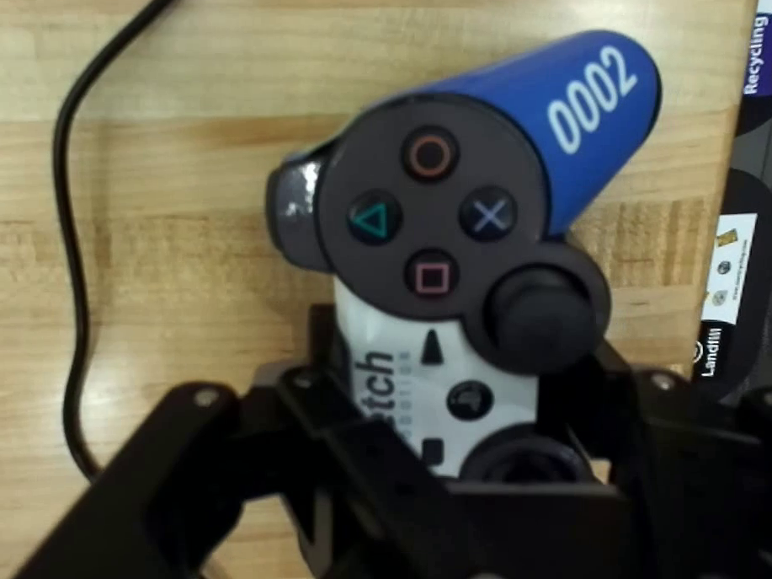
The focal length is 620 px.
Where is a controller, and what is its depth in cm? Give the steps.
Location: (424, 209)
Edges: (428, 84), (571, 363)
Apparent size = sqrt((571 - 428)**2 + (363 - 84)**2) = 314 px
Physical size ~ 6.5 cm
Depth = focal length * physical size / apparent size = 620 * 6.5 / 314 = 12.8 cm
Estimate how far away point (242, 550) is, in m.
0.212
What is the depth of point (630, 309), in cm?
19.0
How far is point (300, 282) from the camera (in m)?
0.183
